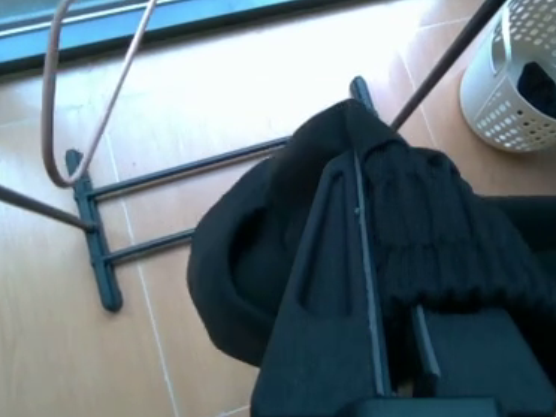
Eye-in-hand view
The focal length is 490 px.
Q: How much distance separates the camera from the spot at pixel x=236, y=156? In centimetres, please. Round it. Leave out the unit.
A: 125
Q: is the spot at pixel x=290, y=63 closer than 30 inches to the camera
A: No
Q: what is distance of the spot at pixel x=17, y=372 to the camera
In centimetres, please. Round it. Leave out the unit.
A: 117
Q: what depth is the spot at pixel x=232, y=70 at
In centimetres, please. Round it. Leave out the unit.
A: 131
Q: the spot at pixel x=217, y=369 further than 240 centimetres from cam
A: No
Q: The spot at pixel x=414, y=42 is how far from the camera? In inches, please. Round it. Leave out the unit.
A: 53
